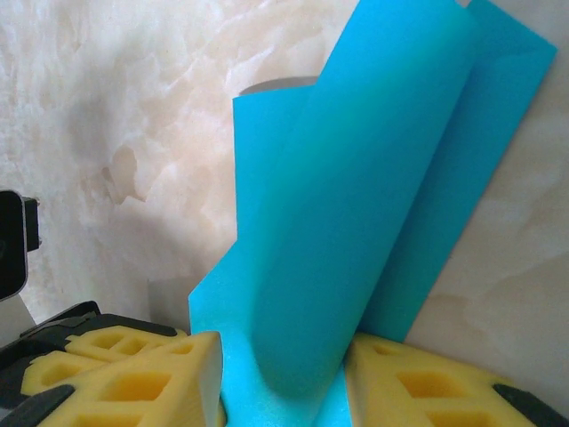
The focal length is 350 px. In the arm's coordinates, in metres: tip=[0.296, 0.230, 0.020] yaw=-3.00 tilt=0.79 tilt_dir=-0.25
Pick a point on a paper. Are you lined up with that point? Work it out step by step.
Paper: pixel (356, 196)
Where the gripper would land, going straight down: (287, 349)
Offset right in the image ≈ 0.020 m
Offset up in the image ≈ 0.043 m
Image right, in the arm's axes = (cos(yaw), sin(yaw)) = (cos(-3.00), sin(-3.00)) = (-0.990, -0.141)
Image up, in the arm's axes = (-sin(yaw), cos(yaw)) = (0.141, -0.990)
Move = offset right × image right + offset up × image up = 0.020 × (-0.990, -0.141) + 0.043 × (0.141, -0.990) = (-0.014, -0.045) m
Target = tip + move = (0.296, 0.230) + (-0.014, -0.045) = (0.282, 0.185) m
Distance to move = √((-0.014)² + (-0.045)²) = 0.047 m
Lined up (within 0.02 m)? 0.047 ≥ 0.02, so no
